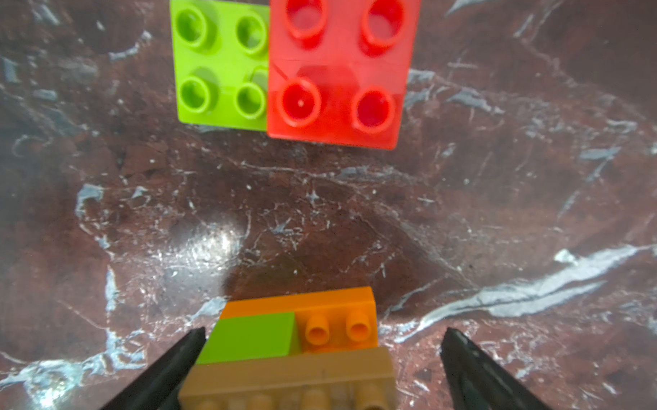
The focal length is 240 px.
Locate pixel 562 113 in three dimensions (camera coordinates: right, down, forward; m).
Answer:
(0.081, -0.030, 0.086)

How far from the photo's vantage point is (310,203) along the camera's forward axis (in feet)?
0.309

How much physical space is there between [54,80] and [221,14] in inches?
2.60

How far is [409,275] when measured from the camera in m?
0.104

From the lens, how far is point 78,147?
8.6 centimetres

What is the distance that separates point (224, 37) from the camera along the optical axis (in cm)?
6.8

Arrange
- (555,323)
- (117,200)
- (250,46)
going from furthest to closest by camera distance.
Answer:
(555,323)
(117,200)
(250,46)

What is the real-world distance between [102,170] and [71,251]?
0.128ft

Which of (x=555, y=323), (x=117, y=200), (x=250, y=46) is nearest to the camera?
(x=250, y=46)

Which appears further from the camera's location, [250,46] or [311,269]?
[311,269]

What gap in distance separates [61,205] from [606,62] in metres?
0.202

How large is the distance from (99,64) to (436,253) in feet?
0.453

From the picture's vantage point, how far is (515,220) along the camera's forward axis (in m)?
0.098

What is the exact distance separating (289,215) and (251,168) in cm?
2.2

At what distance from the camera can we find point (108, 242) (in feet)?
0.321

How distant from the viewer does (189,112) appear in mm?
73

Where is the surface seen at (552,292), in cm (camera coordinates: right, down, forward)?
(9.7, 3.5, 10.8)

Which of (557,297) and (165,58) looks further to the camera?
(557,297)

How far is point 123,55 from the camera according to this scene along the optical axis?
0.078 m

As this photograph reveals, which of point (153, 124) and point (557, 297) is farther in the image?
point (557, 297)

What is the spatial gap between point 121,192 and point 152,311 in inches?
2.05

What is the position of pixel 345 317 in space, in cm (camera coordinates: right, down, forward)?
(0.7, 4.2, 9.8)

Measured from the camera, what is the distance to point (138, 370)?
0.388 ft
